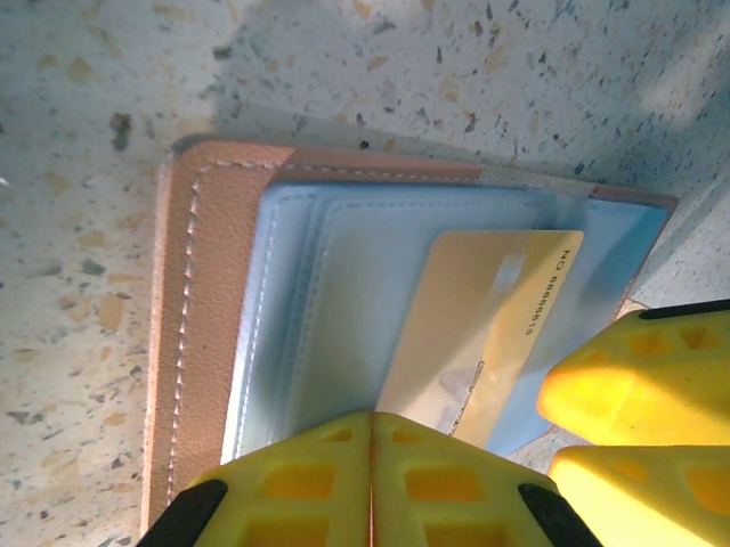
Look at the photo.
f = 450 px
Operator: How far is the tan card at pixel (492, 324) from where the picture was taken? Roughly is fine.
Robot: 4 in from the camera.
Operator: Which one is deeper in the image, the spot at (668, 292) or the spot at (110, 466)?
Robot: I'd go with the spot at (668, 292).
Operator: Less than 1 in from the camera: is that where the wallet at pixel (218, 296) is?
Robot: nope
